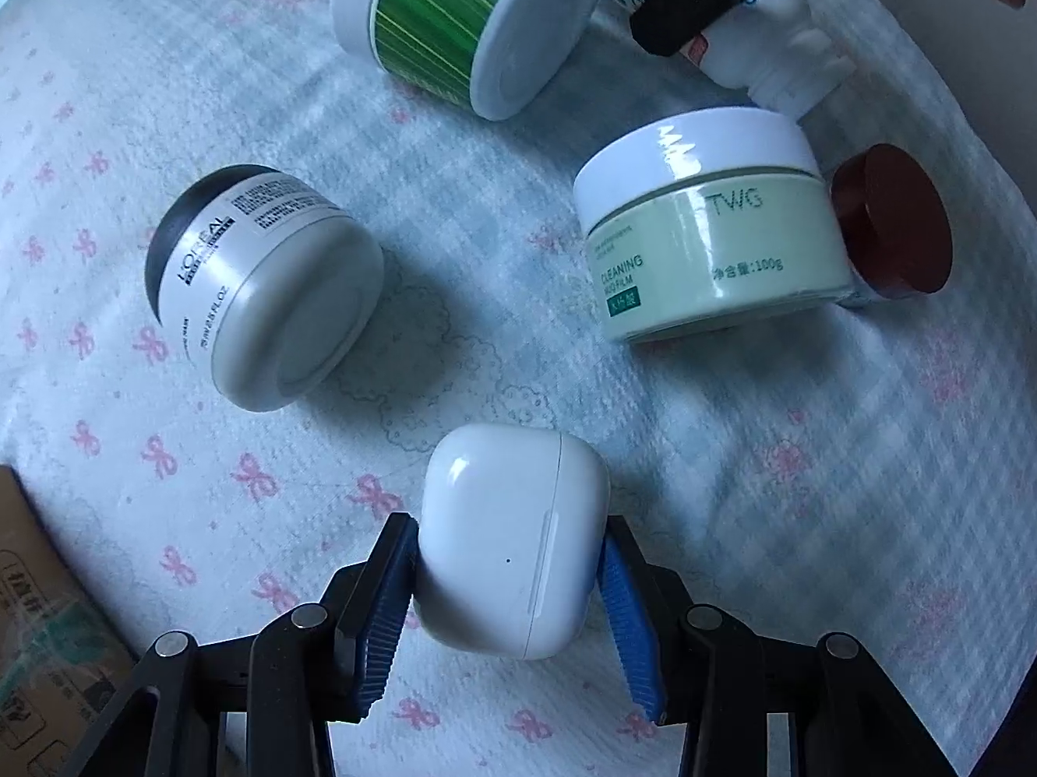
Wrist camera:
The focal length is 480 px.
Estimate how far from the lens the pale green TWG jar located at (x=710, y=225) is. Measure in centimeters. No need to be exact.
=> Around 9 cm
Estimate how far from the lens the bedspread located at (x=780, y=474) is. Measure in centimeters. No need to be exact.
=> Around 13 cm
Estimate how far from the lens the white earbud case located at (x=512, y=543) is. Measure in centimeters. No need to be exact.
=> Around 10 cm
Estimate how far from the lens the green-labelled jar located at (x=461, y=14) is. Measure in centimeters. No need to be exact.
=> Around 8 cm
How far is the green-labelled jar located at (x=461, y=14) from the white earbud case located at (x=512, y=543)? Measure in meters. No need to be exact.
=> Around 0.12 m
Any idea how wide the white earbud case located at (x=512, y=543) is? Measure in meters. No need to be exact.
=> Around 0.04 m
